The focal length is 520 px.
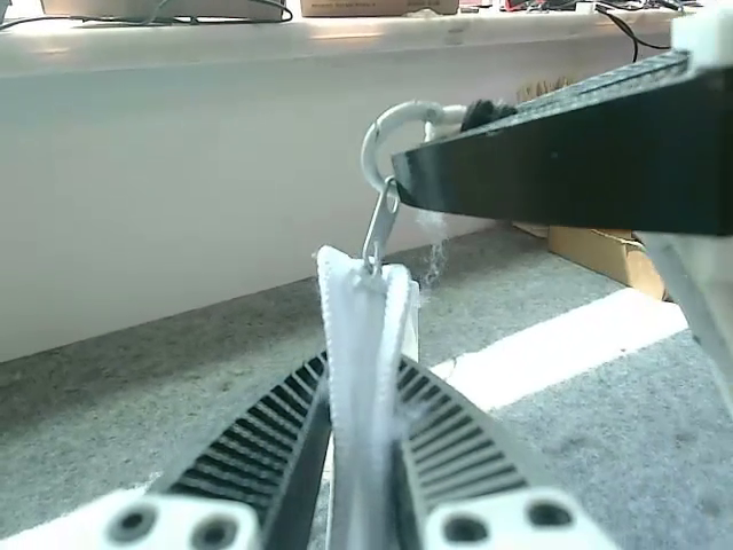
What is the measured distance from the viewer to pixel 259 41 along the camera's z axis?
45.7 cm

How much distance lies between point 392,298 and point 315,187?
433 mm

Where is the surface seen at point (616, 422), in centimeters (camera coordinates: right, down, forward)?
(18.2, 10.6, 37.8)

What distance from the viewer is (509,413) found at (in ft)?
1.271

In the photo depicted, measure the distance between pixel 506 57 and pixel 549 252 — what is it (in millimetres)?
231

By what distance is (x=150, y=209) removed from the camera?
47.7cm

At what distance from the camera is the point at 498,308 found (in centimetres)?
50.8

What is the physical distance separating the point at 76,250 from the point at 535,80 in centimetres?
53.7

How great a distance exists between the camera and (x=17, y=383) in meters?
0.421

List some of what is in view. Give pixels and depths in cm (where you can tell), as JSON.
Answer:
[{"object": "white wall", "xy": [173, 173], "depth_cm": 47.3}, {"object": "metal ring", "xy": [389, 132]}, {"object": "cardboard box", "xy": [596, 246], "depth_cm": 57.6}]

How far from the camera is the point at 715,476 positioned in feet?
1.098

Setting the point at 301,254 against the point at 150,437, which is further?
the point at 301,254

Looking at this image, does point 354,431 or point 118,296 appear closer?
point 354,431

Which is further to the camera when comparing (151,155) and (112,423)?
(151,155)

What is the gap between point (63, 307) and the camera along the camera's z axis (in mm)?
476

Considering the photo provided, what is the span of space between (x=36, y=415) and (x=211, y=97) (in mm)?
294

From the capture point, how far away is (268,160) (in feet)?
1.675

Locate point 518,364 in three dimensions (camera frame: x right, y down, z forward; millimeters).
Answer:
(127, 75, 434)
